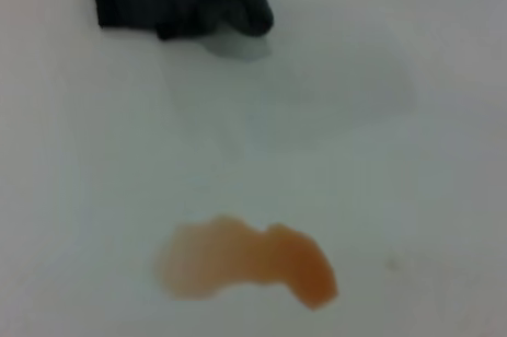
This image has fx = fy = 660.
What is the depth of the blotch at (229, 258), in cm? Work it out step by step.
Actual size ≈ 7.1 cm
Opposite edges: (160, 253), (332, 267)
Size in the image = √((332 − 160)² + (267 − 253)²) = 173 px
Distance from the camera = focal length × actual size ÷ size in the image = 660 × 7.1 ÷ 173 = 27.1 cm
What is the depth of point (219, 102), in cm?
29.0
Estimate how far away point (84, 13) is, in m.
0.29
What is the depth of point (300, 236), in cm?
27.2
